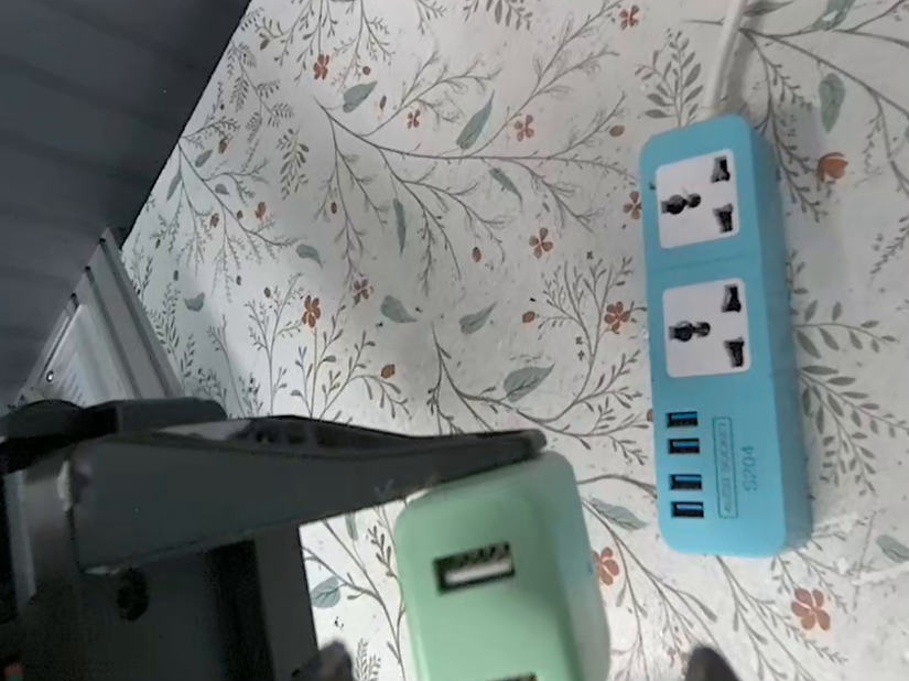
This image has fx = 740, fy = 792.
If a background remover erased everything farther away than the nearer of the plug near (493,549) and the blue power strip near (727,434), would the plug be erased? no
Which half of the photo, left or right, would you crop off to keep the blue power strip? left
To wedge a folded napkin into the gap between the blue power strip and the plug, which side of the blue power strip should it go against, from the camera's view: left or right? left
